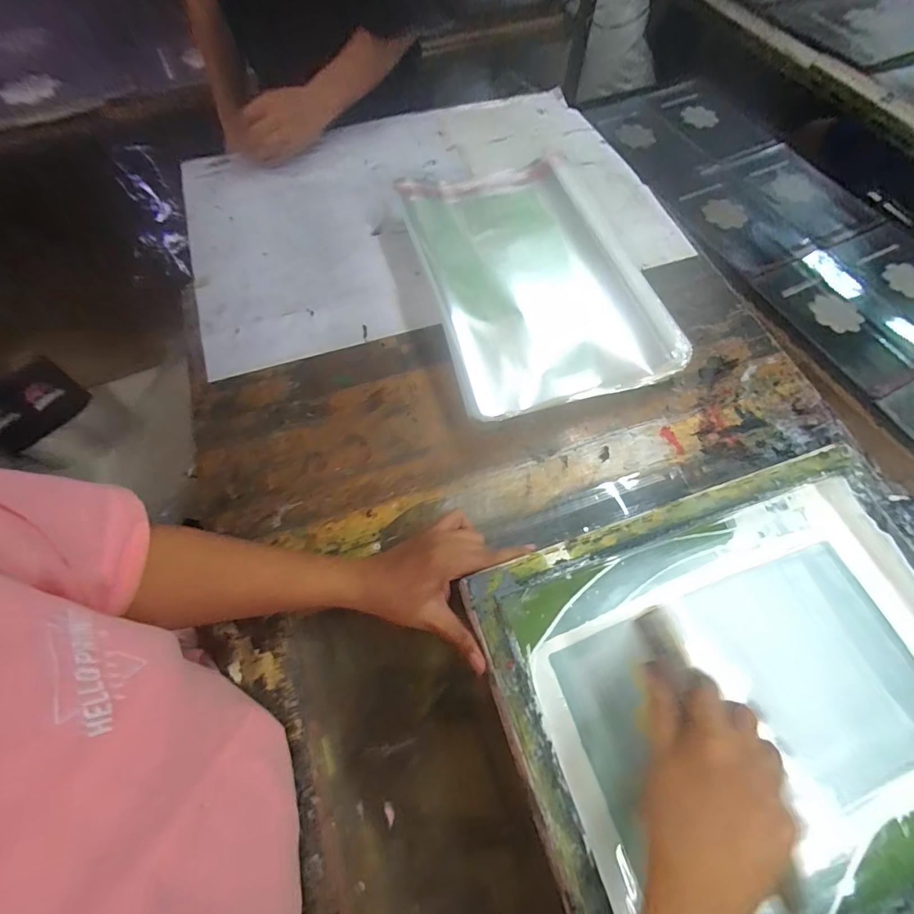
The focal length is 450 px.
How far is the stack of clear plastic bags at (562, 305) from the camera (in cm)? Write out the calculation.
Edges: (506, 172), (583, 400)
Real size: about 32.3 cm
Apparent size = sqrt((583 - 506)^2 + (400 - 172)^2) = 241 px
Distance from the camera = focal length * real size / apparent size = 450 * 32.3 / 241 = 60.3 cm
